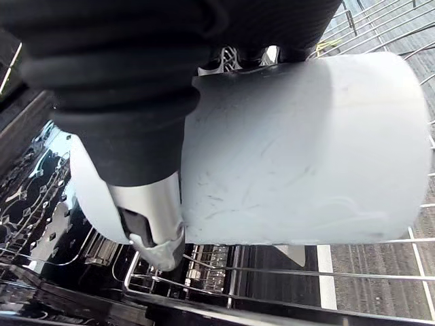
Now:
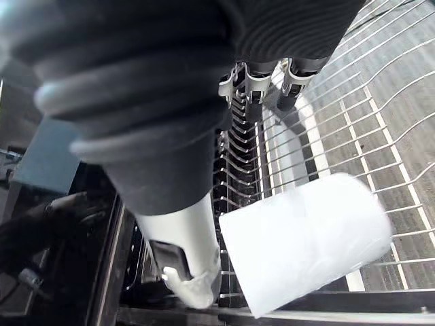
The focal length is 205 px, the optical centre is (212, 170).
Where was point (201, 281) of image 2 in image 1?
moved
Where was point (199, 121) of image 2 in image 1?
on the gripper
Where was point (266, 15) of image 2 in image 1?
on the gripper
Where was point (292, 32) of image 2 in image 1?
on the gripper
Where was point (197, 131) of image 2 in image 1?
on the gripper
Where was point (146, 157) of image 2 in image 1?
on the gripper
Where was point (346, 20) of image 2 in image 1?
on the gripper
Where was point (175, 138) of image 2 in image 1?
on the gripper
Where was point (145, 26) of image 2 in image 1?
on the gripper
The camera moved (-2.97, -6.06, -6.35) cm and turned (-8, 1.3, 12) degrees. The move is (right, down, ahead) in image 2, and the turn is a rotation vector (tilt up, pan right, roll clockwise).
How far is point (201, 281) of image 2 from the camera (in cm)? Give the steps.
Same point in image 1: it moved, so can't triangulate
Depth ≈ 8.5 cm
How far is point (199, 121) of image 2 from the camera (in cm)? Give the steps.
Same point in image 1: it moves with the camera, so can't triangulate
Depth ≈ 6.0 cm
